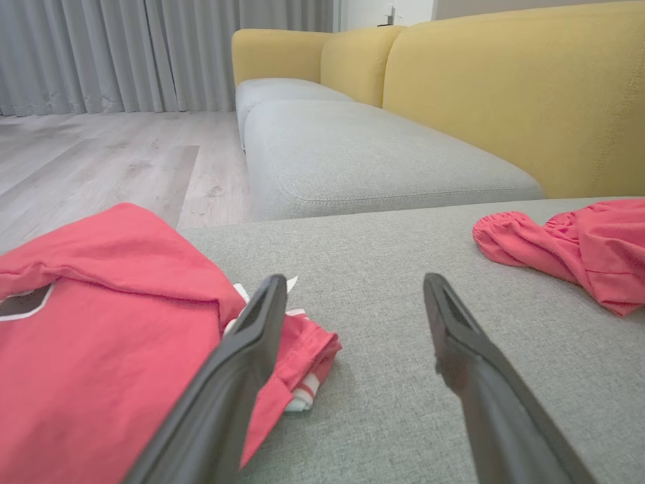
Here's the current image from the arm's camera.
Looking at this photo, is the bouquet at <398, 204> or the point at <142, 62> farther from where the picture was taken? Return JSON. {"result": null}
At which pixel can you see the floor, and how far away, in feet? Return JSON. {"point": [81, 160], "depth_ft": 6.2}
